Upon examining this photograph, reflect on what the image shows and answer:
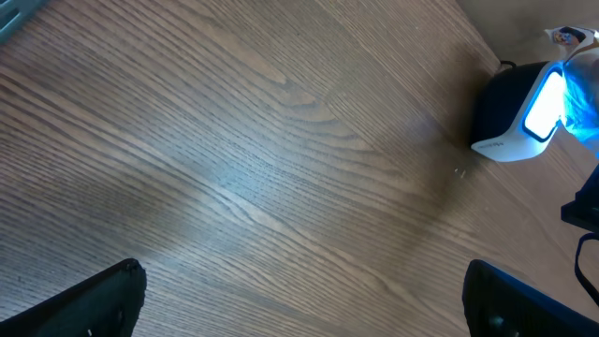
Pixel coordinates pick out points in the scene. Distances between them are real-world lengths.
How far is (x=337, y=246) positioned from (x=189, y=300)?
0.154 m

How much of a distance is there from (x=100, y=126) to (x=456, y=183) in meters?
0.419

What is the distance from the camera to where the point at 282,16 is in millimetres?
293

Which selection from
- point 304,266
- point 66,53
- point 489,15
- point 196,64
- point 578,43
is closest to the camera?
point 66,53

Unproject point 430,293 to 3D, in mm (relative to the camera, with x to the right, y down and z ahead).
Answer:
(171, 164, 400)

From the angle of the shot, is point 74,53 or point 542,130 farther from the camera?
point 542,130

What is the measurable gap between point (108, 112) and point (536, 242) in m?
0.663

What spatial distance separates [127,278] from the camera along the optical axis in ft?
0.256

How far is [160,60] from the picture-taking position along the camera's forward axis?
0.243 m

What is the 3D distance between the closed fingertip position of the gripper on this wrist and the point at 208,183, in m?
0.186

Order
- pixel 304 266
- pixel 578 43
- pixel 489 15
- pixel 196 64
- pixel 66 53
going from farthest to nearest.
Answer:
pixel 489 15, pixel 578 43, pixel 304 266, pixel 196 64, pixel 66 53

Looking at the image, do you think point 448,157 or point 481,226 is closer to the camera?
point 448,157

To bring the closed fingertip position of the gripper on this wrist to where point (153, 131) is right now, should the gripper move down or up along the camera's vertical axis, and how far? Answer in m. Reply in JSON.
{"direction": "up", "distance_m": 0.064}

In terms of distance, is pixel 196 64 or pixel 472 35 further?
pixel 472 35

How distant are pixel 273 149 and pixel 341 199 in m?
0.095

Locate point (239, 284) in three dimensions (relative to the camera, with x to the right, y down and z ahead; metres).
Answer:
(-0.056, 0.105, 0.276)

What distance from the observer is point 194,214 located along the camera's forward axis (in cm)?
25.7

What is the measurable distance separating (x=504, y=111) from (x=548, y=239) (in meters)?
0.323

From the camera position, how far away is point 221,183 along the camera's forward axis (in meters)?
0.267

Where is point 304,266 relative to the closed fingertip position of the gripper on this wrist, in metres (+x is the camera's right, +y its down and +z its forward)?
(0.005, 0.065, 0.213)

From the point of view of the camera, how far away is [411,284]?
0.383 meters

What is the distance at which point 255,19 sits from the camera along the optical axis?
0.918ft

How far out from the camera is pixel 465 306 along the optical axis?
85 millimetres

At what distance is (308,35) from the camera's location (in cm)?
30.7

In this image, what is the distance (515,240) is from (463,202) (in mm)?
157

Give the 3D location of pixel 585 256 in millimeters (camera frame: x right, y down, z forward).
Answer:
(593, 181, 627)

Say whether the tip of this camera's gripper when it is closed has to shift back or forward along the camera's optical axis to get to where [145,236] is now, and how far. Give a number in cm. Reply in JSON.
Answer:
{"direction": "forward", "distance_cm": 14.4}
